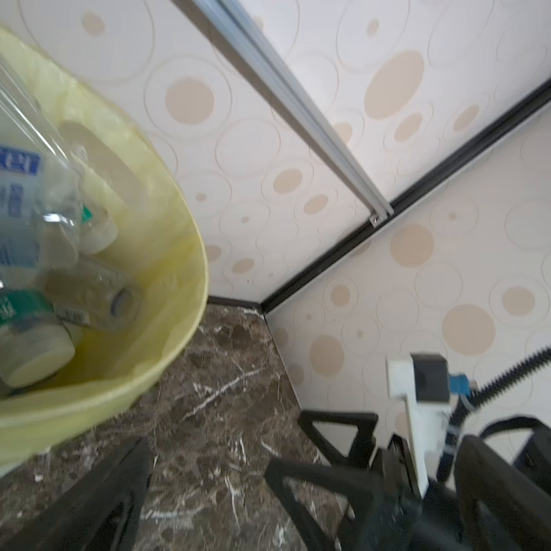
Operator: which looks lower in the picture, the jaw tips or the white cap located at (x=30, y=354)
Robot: the jaw tips
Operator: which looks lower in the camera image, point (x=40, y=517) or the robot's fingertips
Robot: point (x=40, y=517)
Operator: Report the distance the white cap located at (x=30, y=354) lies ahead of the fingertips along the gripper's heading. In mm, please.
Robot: ~95 mm
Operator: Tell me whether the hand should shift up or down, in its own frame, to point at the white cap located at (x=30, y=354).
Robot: down
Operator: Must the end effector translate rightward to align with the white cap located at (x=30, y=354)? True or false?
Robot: false
